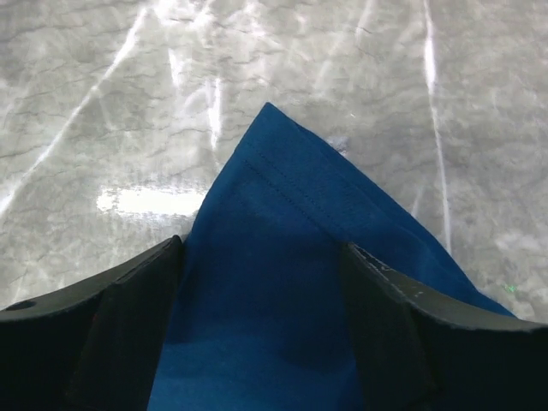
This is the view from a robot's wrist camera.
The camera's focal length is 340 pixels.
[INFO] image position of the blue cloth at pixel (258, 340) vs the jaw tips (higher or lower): lower
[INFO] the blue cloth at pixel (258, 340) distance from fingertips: 0.044 metres
